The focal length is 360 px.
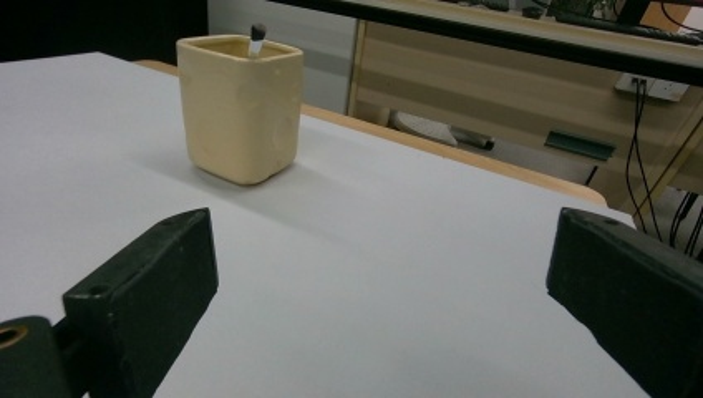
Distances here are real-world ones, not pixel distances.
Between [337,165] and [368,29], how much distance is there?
123.2 centimetres

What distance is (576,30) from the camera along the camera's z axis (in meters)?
1.14

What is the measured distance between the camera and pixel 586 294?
0.259 ft

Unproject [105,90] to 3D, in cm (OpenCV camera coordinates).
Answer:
(-32.5, -14.3, 47.3)

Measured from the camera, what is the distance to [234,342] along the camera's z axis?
0.620 ft

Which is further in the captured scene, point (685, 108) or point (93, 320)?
point (685, 108)

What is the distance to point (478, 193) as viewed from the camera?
14.50 inches

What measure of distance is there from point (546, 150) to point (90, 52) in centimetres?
159.9

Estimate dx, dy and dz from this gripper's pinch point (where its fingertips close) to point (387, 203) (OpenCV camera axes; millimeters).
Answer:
(24, -2, 216)

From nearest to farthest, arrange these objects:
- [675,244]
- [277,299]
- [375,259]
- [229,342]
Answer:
1. [229,342]
2. [277,299]
3. [375,259]
4. [675,244]

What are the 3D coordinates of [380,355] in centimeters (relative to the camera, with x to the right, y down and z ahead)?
(1.6, 8.5, 19.4)

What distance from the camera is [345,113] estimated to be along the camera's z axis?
162.8 cm

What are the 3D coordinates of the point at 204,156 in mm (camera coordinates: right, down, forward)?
(-127, -36, 312)

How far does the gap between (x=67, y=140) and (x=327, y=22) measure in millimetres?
1310

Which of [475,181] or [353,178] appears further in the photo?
[475,181]

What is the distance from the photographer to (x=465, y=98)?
1.40 m

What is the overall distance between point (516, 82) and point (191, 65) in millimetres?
1282

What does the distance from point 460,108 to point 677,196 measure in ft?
2.72

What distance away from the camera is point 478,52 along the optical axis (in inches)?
51.03

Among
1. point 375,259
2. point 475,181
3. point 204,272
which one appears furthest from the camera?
point 475,181

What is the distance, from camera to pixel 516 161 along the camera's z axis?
2.05 m

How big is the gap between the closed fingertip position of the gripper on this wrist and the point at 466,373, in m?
0.13

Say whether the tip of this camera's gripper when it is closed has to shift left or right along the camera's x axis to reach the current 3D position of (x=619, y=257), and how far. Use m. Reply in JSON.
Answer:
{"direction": "right", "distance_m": 0.045}

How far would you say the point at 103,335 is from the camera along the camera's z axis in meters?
0.06

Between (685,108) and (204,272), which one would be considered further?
(685,108)

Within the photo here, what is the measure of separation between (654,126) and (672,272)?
1465mm

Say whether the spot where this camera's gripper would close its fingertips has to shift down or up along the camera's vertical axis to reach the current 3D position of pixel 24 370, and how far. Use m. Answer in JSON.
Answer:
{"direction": "down", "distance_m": 0.016}
